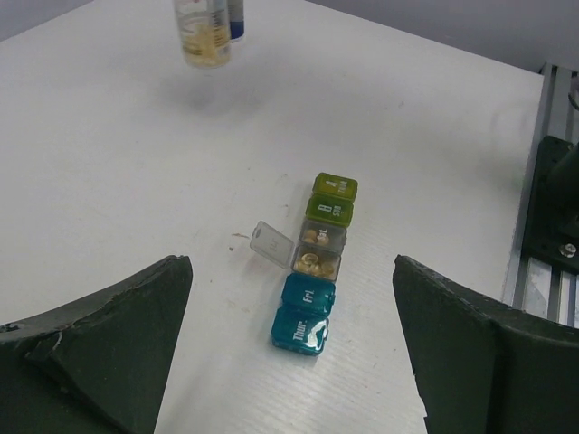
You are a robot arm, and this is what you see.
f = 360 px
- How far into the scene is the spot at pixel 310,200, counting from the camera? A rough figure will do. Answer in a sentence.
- I'd estimate 33 cm.
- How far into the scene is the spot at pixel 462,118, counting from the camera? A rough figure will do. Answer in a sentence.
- I'd estimate 46 cm.
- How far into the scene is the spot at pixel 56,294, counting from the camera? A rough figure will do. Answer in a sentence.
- I'd estimate 29 cm.
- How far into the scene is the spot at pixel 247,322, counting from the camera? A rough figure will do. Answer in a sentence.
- I'd estimate 28 cm.
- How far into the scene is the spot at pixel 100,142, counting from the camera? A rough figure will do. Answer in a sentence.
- I'd estimate 39 cm.
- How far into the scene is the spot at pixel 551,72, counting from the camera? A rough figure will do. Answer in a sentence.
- I'd estimate 55 cm.
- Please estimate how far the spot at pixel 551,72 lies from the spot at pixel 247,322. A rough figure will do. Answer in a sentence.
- I'd say 61 cm.
